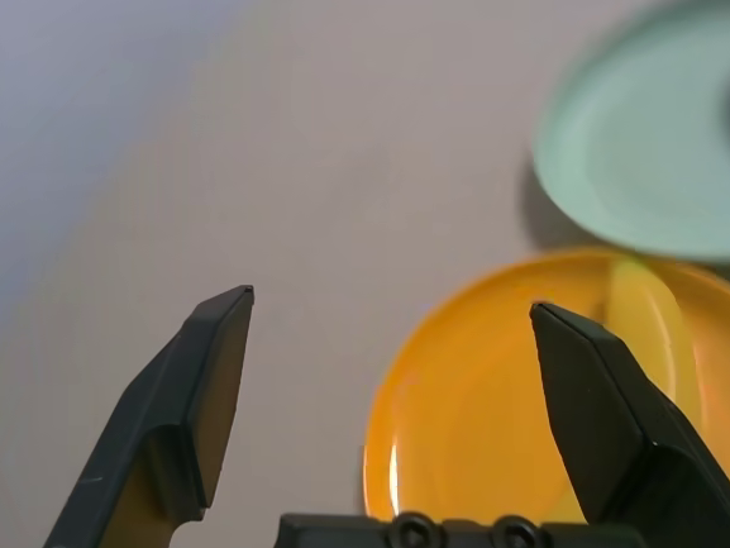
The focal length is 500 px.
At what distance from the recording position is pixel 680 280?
0.711 ft

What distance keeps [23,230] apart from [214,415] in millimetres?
660

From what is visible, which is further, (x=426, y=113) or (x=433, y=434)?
(x=426, y=113)

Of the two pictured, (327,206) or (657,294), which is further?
(327,206)

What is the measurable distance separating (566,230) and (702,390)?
0.324ft

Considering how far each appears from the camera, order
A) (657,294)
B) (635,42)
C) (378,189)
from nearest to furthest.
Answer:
(657,294) < (635,42) < (378,189)

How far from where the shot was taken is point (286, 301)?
37.7cm

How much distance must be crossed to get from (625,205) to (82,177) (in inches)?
24.15

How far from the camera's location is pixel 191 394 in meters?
0.083

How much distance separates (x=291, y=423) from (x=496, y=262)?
163 mm

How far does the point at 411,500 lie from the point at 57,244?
1.935 feet

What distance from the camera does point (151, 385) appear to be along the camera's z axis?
8.4cm

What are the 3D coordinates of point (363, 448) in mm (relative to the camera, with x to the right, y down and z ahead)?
(-1, 97, 275)

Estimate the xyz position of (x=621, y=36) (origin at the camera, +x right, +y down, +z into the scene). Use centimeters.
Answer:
(14.7, -13.6, 29.1)

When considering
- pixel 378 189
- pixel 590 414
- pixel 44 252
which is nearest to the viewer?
pixel 590 414

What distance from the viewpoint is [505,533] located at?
6.0 centimetres

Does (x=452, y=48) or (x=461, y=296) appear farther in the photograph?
(x=452, y=48)

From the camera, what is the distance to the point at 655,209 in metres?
0.234

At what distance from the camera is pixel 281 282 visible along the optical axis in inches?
15.36

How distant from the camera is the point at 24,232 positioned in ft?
2.012

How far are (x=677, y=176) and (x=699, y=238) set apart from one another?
3.8 cm

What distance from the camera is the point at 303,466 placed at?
29.7 cm

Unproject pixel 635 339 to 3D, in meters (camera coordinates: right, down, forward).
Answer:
(0.113, 0.028, 0.210)
